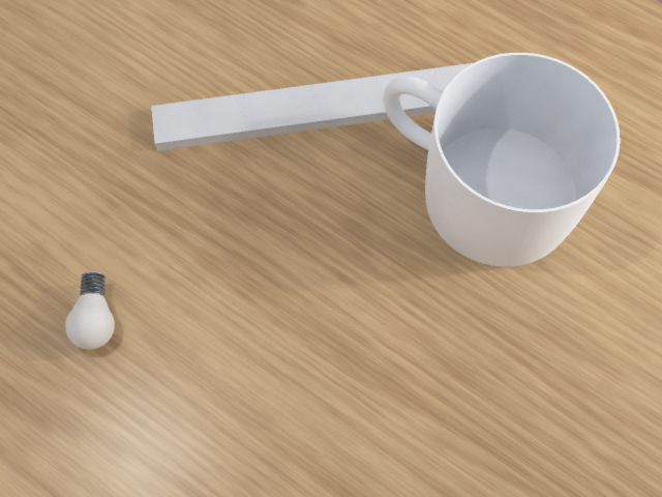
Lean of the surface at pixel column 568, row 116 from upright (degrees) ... 2
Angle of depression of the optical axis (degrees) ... 67
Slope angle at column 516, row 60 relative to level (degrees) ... 89
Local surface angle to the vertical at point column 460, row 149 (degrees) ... 90
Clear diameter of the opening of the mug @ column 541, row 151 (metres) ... 0.095
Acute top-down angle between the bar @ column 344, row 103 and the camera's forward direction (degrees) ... 81
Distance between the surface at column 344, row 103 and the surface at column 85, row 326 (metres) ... 0.210
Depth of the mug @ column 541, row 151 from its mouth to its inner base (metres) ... 0.073
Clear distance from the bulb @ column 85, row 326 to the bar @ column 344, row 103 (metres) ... 0.091
